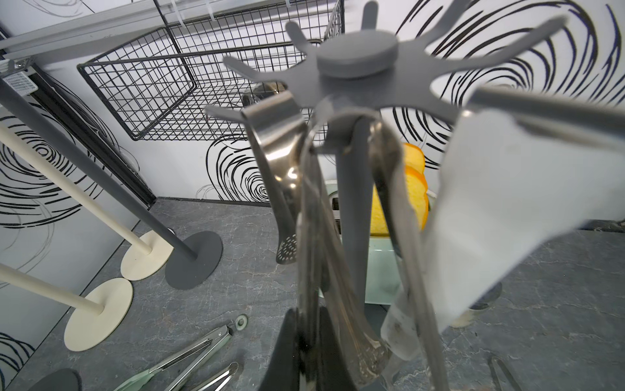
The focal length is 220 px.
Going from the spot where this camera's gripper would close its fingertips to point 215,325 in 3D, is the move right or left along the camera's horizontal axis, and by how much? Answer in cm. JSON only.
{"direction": "left", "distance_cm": 17.5}

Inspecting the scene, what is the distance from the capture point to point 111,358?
1.375 ft

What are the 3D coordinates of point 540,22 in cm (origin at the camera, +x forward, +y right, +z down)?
(26.4, 28.4, -19.4)

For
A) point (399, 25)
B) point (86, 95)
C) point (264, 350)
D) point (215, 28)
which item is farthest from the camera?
point (86, 95)

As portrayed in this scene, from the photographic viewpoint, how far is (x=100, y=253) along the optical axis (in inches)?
24.19

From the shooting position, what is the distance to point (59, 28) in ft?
1.187

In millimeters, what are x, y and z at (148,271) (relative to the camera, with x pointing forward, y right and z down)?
(527, -380, 174)

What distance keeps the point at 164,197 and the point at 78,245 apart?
0.229 meters

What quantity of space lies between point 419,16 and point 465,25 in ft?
0.197

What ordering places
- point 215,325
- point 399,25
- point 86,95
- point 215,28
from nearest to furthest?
point 399,25 < point 215,28 < point 215,325 < point 86,95

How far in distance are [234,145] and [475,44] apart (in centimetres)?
47.1

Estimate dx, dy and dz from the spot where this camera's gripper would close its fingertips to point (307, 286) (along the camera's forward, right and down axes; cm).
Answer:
(-1.0, 0.0, -1.7)

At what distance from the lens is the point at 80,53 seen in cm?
44.0

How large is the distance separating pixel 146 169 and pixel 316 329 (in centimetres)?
77.5

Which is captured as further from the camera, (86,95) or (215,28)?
(86,95)

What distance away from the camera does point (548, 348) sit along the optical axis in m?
0.316

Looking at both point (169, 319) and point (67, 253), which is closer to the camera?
point (169, 319)

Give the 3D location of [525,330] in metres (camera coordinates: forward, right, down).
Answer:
(0.334, 0.336, 0.193)

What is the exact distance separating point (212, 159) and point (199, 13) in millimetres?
327

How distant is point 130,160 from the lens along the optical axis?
65.3 centimetres

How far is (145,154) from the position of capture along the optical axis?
0.625 metres

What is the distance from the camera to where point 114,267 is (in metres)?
0.561

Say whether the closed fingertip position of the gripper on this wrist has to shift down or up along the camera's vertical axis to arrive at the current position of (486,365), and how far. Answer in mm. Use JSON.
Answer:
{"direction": "down", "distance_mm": 180}

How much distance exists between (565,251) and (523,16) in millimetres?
381

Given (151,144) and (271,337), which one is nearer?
(271,337)

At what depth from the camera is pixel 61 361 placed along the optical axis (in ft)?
1.420

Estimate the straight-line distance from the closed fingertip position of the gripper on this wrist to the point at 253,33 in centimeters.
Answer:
36.4
